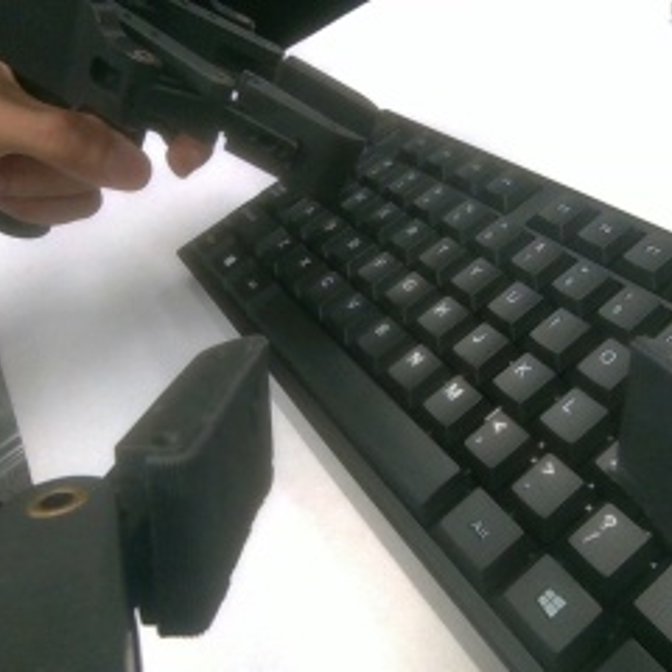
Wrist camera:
Prompt: closer one? the keyboard / the space bar
Response: space bar

Prompt: Estimate the space bar's real width, not how big it looks in the image. Use cm. Number only.
Response: 1.7

